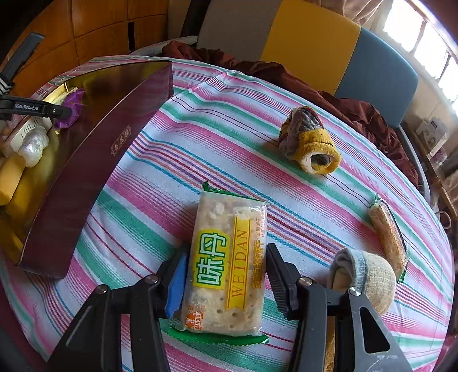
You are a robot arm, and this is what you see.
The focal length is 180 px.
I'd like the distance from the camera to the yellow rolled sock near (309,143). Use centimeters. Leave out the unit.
15.9
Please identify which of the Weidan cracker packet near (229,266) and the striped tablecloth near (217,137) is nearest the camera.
Weidan cracker packet
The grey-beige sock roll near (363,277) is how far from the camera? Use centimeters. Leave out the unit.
9.6
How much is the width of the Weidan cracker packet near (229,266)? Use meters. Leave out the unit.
0.048
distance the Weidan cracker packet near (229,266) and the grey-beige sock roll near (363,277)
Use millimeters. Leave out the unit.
106
